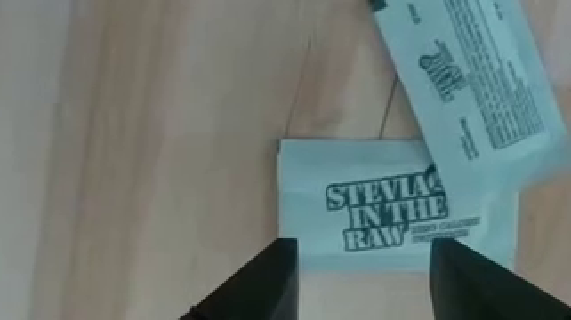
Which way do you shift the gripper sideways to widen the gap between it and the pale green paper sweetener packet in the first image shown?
left
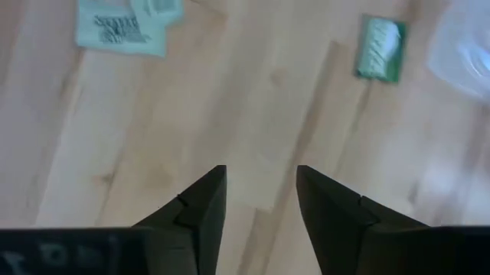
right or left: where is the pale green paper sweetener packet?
left
